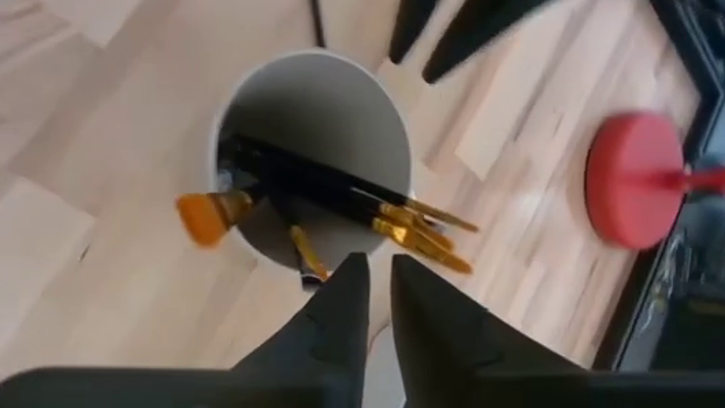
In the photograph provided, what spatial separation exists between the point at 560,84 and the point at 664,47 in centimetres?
19.5

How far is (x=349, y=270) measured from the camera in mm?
93

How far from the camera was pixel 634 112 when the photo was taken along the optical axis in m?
0.47

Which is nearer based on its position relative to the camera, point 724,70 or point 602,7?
point 602,7

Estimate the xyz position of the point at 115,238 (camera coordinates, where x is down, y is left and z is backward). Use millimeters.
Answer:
(19, 136, -237)

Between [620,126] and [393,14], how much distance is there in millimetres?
273

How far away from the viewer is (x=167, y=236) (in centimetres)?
25.2

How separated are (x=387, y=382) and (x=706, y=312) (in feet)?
8.44

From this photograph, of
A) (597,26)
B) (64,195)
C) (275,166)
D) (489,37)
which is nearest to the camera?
(489,37)

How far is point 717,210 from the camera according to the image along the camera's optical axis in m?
2.51

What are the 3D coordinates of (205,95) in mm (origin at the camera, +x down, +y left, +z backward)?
(-64, 93, -261)

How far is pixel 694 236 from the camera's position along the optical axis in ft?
7.87

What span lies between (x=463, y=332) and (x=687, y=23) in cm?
61.0

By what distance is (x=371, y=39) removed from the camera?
1.050ft

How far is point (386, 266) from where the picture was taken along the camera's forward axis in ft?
1.09

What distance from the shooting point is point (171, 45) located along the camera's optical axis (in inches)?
9.85

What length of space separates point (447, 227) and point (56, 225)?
0.883 ft

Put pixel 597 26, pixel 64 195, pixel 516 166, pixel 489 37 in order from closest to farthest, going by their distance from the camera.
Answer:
pixel 489 37, pixel 64 195, pixel 516 166, pixel 597 26

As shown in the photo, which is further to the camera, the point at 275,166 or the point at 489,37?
the point at 275,166

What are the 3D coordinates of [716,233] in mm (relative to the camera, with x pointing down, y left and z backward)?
(164, -1948, -2501)

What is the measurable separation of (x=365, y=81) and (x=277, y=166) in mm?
57

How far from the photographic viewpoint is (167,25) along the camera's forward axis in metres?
0.25
